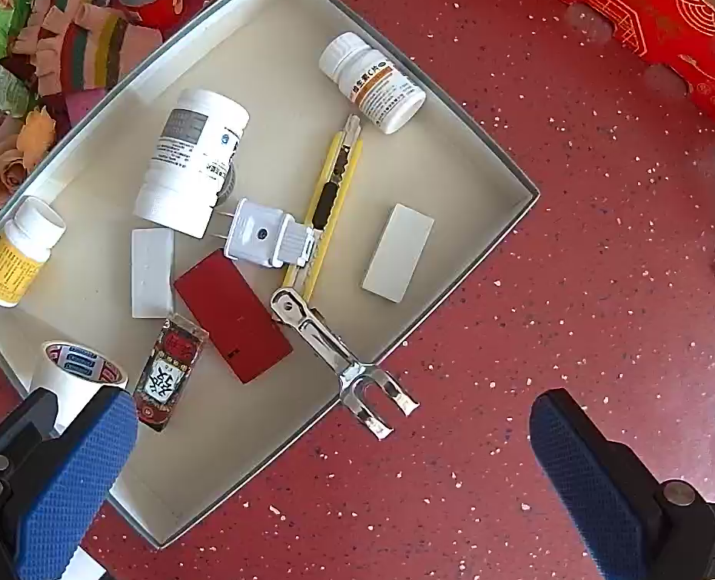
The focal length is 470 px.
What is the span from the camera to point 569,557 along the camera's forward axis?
0.27m

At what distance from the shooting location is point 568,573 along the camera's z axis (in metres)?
0.27

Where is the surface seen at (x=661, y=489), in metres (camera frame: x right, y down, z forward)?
(0.060, 0.040, 0.073)

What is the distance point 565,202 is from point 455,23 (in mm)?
138

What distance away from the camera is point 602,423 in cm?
27.4

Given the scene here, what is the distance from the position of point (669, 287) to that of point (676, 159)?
9.4cm

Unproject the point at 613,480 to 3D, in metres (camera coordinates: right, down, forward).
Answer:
(0.050, 0.038, 0.078)

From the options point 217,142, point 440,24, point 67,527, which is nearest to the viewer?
point 67,527

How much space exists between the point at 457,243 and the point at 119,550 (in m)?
0.29

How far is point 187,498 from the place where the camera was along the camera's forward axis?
0.25m

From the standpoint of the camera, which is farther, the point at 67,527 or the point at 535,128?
the point at 535,128

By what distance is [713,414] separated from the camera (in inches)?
10.99

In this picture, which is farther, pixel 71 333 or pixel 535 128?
pixel 535 128

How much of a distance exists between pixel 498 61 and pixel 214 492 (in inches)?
12.58

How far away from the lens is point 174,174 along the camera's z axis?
0.20 meters

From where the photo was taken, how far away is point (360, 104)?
24.3 cm

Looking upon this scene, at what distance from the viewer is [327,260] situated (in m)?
0.26

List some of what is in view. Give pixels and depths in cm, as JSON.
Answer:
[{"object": "large white bottle", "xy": [192, 158], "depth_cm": 20.7}, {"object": "shallow white tray", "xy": [510, 220], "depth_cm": 24.4}, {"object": "metal clip", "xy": [342, 358], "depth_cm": 21.8}, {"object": "tape roll", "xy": [71, 370], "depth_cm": 21.3}, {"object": "small orange-label bottle", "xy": [374, 83], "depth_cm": 23.2}, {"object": "yellow-label bottle", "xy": [18, 252], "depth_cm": 21.8}]
